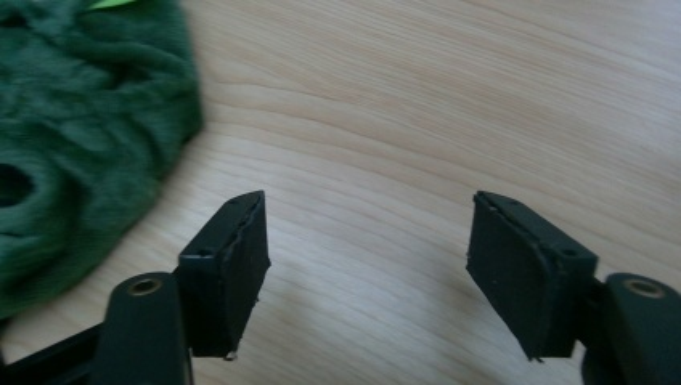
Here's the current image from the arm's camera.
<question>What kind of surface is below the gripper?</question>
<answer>It is a light surface with a wood-grain pattern.</answer>
<question>Report the depth difference of pixel (654, 32) with respect to pixel (146, 267). Report lengths in centimeters. No need to be exact. Number only.</question>
<answer>4</answer>
<question>The spot near (81, 121) is how far from the camera in centimeters? No need to be exact. Number only.</question>
<answer>14</answer>
<question>If I'm looking through this camera, how far away is pixel (281, 89) in centimeters? No need to be exact. Number only.</question>
<answer>16</answer>
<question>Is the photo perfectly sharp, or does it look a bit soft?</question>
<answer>The photo looks a bit soft and grainy rather than perfectly sharp.</answer>
<question>What depth does the camera see pixel (410, 85) at in centimeters? No need to be exact. Number only.</question>
<answer>16</answer>
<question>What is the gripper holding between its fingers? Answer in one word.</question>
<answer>Nothing</answer>
